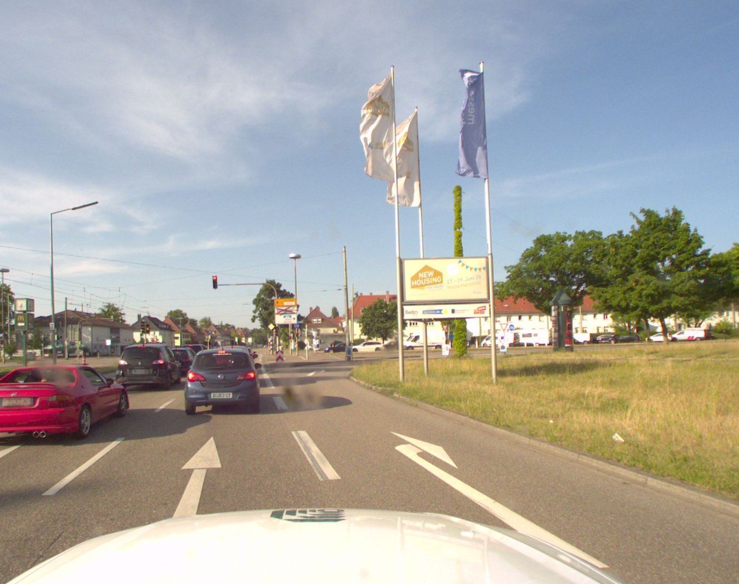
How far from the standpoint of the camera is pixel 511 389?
46.5ft

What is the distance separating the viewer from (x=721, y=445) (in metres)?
6.70

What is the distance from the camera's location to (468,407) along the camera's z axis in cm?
991

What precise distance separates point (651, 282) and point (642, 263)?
445cm

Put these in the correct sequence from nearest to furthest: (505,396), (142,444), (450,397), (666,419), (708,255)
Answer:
1. (142,444)
2. (666,419)
3. (450,397)
4. (505,396)
5. (708,255)

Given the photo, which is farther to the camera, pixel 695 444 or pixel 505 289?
pixel 505 289

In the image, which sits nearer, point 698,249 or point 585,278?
point 698,249

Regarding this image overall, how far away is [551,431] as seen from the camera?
768 cm

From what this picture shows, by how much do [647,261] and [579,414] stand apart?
115 ft

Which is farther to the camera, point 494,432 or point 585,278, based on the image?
point 585,278

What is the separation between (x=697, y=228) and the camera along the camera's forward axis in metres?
41.3

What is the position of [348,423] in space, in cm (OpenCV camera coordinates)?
(-44, 253, 861)

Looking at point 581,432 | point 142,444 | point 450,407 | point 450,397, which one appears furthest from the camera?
point 450,397

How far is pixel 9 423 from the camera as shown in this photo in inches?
233

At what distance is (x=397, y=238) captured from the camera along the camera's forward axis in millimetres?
16383

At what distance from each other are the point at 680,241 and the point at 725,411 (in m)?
33.8

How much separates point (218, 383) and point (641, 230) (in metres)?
43.9

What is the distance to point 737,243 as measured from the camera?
46622mm

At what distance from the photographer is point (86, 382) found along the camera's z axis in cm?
724

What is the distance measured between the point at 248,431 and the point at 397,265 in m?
9.71

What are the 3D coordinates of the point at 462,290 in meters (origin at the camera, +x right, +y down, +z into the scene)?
(3.10, 0.02, 16.58)

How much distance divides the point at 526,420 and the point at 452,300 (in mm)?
8044

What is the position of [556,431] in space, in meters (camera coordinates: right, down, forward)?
(2.93, 2.25, 7.63)
